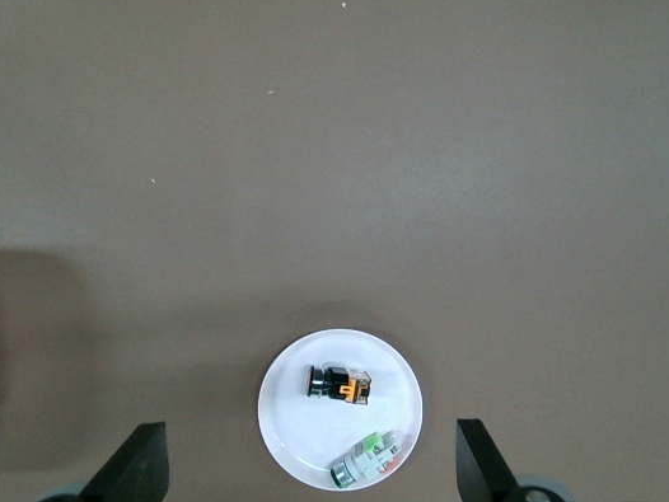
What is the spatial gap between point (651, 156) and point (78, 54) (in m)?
0.667

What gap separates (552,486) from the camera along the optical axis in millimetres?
562

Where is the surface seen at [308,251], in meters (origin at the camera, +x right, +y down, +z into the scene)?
(-0.030, 0.000, 0.564)

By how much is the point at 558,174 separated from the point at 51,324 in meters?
0.609

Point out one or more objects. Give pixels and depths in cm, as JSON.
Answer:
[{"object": "orange switch", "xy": [341, 385], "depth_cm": 52.7}]

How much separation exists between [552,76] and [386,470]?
0.480 metres

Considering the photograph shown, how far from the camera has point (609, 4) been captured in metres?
0.547

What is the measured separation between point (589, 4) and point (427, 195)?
28.4 centimetres

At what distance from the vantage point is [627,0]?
1.793ft

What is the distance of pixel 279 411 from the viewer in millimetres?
567

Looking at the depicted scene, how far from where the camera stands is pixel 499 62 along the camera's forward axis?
55.2cm

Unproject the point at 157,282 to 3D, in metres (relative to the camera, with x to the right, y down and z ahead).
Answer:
(-0.204, 0.037, 0.569)

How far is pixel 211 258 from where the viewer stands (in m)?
0.567

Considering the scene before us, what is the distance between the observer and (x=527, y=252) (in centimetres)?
55.7

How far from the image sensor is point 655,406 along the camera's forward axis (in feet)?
1.828
